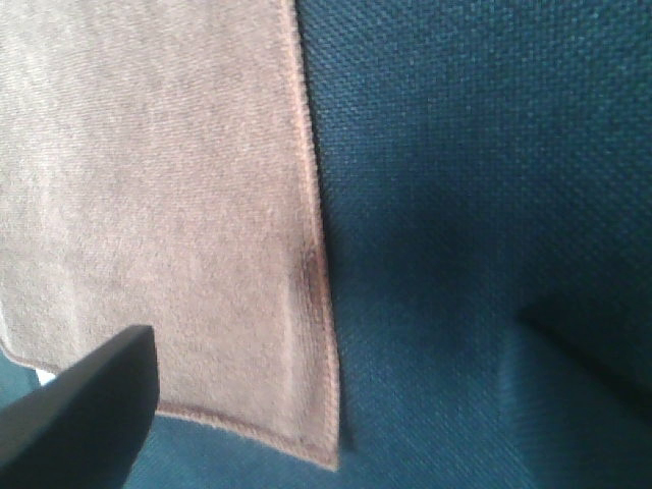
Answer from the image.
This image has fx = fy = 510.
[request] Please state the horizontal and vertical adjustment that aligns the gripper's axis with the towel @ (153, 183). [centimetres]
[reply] left by 5.8 cm / up by 2.4 cm
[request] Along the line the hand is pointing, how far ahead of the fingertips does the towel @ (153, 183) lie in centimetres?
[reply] ~6.8 cm
